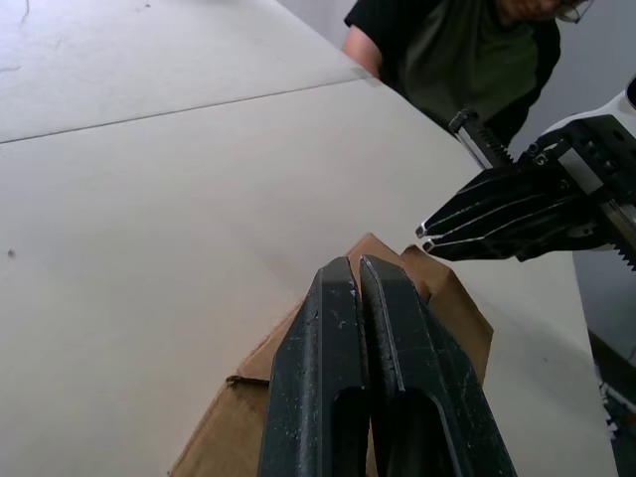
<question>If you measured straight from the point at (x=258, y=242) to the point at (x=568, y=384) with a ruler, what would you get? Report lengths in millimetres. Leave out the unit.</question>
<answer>256</answer>
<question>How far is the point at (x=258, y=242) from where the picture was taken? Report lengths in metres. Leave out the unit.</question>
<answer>0.234</answer>
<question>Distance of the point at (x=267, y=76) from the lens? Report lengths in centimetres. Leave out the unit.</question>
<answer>41.8</answer>
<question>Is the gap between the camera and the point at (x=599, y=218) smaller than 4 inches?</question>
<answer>no</answer>
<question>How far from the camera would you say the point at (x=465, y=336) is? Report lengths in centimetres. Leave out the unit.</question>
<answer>15.5</answer>
